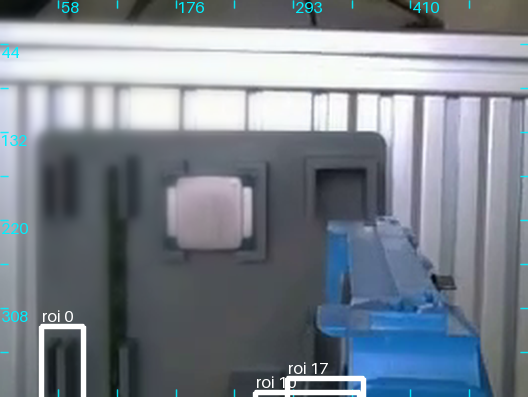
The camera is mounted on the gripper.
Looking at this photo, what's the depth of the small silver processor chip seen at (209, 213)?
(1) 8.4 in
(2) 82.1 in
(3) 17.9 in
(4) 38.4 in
(3) 17.9 in

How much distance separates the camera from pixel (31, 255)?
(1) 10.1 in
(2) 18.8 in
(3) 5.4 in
(2) 18.8 in

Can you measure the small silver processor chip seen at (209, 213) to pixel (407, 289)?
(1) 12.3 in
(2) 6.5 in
(1) 12.3 in

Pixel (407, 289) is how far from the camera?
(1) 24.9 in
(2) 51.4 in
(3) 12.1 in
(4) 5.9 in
(4) 5.9 in

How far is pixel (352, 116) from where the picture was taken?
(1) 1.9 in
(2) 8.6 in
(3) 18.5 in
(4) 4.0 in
(3) 18.5 in

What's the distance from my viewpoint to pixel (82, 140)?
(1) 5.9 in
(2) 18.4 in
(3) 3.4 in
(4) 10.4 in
(2) 18.4 in

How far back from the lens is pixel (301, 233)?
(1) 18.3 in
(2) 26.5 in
(1) 18.3 in

